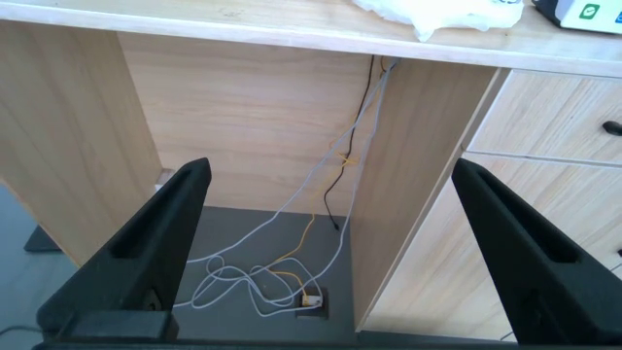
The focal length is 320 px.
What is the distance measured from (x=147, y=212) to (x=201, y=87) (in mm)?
986

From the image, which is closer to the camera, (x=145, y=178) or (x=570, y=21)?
(x=570, y=21)

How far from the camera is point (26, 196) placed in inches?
26.57

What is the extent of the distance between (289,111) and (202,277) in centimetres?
66.7

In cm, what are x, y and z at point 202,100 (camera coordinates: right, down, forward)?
(-33.0, -25.1, 102.6)

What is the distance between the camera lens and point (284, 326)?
1.105 meters

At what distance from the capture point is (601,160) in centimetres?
50.3

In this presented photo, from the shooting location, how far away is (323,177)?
4.055ft

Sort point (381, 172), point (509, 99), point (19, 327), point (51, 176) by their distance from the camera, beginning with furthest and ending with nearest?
1. point (19, 327)
2. point (381, 172)
3. point (51, 176)
4. point (509, 99)

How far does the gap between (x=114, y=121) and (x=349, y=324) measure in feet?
3.156

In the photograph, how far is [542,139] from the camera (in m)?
0.477

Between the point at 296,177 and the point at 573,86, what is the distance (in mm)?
918

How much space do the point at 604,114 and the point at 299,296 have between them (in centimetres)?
97.5

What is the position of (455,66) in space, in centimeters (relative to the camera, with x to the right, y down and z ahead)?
(23.5, -18.5, 53.0)

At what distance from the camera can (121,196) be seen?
997 mm

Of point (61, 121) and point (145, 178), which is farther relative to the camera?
point (145, 178)

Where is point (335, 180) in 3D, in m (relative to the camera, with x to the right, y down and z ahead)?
(0.099, -0.004, 1.247)

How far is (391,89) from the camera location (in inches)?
34.80

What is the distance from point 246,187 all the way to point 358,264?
0.515 meters

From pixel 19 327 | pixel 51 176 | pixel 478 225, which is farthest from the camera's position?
pixel 19 327

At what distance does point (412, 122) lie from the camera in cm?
71.0

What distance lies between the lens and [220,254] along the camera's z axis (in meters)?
1.252

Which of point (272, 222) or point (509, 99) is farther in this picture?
point (272, 222)
